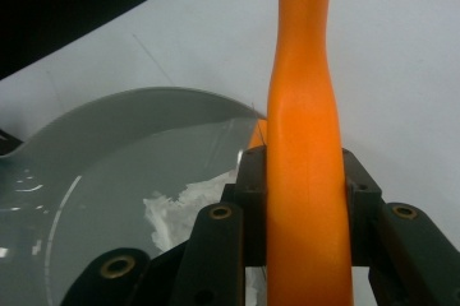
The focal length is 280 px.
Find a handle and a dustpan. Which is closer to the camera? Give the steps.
Handle: at (303, 128), depth ≈ 8.8 cm
Dustpan: at (129, 167), depth ≈ 19.5 cm
Depths: 8.8 < 19.5
Closer: handle
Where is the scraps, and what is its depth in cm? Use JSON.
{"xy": [179, 208], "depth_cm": 17.8}
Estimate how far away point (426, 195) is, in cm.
15.2
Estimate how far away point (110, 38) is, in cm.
28.7
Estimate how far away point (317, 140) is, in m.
0.086
